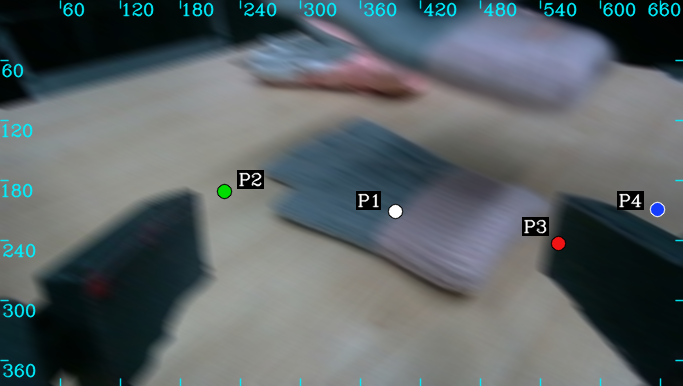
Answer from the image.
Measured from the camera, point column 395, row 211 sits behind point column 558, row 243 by 9.7 cm.
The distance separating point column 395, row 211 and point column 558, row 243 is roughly 10.1 cm.
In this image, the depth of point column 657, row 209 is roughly 19.1 cm.
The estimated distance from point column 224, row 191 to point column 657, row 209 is 25.5 cm.
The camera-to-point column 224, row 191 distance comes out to 23.0 cm.
